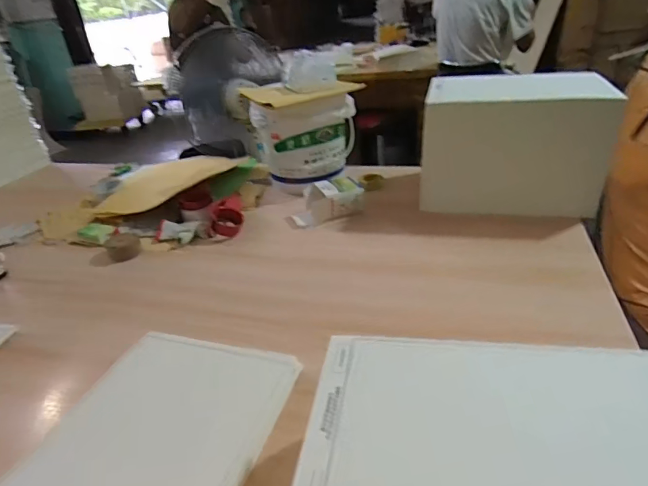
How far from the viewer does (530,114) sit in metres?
0.87

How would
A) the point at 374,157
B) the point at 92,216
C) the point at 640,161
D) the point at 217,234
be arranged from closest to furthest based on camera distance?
the point at 217,234 → the point at 92,216 → the point at 640,161 → the point at 374,157

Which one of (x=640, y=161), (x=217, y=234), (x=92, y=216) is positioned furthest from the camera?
(x=640, y=161)

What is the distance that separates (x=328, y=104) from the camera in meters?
1.13

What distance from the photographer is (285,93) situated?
1126 mm

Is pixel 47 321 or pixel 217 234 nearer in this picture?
pixel 47 321

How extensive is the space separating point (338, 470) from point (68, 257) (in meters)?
0.88

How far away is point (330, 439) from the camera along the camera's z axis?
1.296ft

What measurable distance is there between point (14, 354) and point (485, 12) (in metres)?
2.21

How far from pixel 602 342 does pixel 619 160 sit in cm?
120.9

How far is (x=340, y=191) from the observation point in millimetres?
1023

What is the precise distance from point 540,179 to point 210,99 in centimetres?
192.1

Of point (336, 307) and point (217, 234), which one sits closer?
point (336, 307)

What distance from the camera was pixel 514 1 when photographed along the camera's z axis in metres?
2.03

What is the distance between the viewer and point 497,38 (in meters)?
2.12

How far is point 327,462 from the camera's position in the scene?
375 millimetres

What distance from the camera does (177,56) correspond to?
2.46 m

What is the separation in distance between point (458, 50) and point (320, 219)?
161.1cm

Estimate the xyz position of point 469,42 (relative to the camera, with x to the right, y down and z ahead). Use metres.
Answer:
(0.698, -0.965, 2.143)

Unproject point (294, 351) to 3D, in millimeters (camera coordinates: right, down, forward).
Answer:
(-50, 185, 763)

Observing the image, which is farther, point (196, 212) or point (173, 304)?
point (196, 212)

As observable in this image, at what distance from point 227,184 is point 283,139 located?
0.630ft

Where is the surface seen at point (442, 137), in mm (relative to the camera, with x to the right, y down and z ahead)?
(254, -226, 952)
